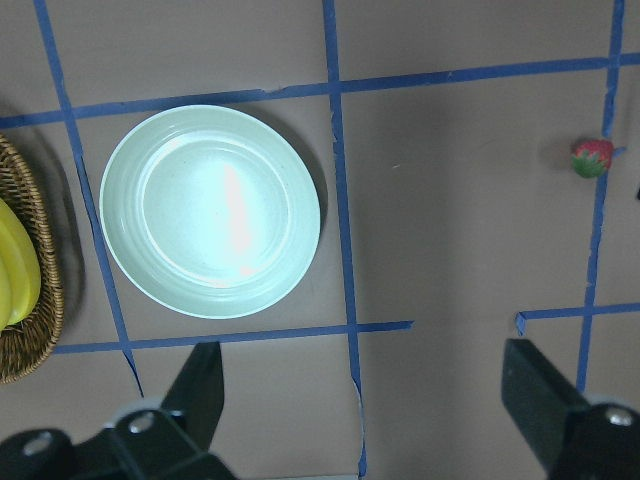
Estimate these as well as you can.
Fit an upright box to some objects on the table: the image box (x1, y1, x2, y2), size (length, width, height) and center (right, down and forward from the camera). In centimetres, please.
white plate: [100, 105, 320, 319], [19.4, 19.1, 2.0], [-9.9, -2.2, 43.4] cm

